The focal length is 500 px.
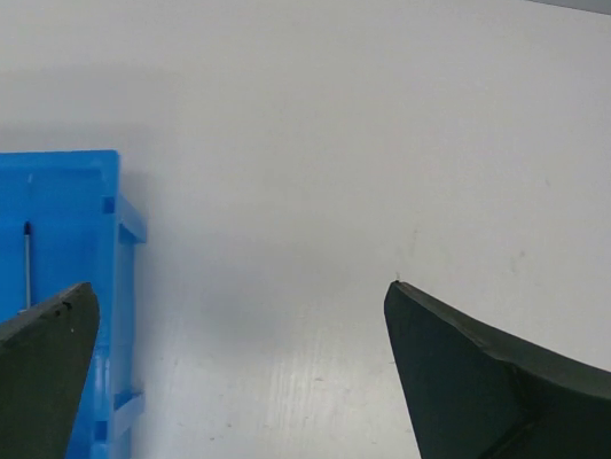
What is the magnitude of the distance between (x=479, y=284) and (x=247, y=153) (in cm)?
22.7

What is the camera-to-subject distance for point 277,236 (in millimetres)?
420

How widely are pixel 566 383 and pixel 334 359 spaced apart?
34.1 centimetres

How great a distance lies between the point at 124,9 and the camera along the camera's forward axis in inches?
17.32

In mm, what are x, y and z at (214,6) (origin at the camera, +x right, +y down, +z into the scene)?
(-84, -207, 452)

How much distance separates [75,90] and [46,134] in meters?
0.048

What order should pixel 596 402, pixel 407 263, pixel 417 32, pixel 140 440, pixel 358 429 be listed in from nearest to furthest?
pixel 596 402 → pixel 140 440 → pixel 358 429 → pixel 407 263 → pixel 417 32

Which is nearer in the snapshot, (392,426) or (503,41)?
(392,426)

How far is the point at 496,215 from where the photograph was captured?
450mm

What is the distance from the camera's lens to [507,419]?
0.280 ft

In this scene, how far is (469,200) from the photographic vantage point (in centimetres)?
44.9

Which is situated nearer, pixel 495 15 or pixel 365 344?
pixel 365 344

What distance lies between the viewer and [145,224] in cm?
40.3

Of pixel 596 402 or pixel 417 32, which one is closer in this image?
pixel 596 402

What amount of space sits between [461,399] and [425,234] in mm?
344

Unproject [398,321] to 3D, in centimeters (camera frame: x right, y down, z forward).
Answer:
(2.5, 2.6, 14.1)

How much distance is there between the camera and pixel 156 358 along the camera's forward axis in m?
0.389

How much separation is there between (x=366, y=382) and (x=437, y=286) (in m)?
0.100

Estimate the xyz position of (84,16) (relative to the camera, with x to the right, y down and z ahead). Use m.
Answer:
(-0.204, -0.196, 0.434)

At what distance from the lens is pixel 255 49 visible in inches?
17.68

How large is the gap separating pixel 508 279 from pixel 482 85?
176mm

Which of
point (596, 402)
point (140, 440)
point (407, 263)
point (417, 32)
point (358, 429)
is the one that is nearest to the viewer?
point (596, 402)

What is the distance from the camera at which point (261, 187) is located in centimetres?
42.6
